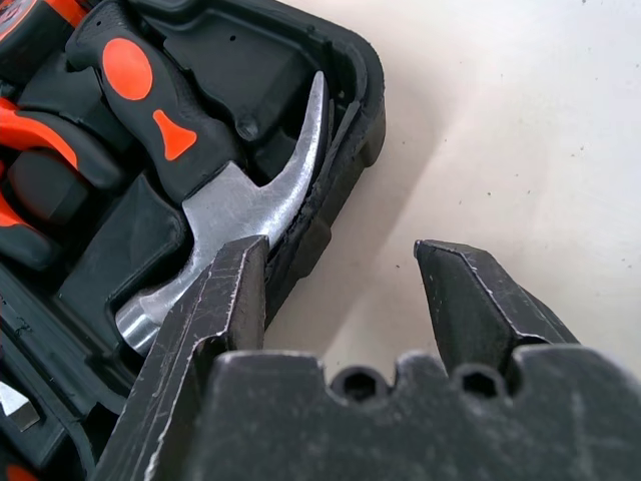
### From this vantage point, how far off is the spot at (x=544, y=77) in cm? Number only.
13.4

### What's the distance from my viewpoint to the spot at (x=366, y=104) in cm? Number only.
12.0

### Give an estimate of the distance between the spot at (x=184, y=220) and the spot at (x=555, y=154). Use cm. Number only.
12.0

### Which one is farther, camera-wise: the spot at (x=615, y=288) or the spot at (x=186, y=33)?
spot at (x=186, y=33)

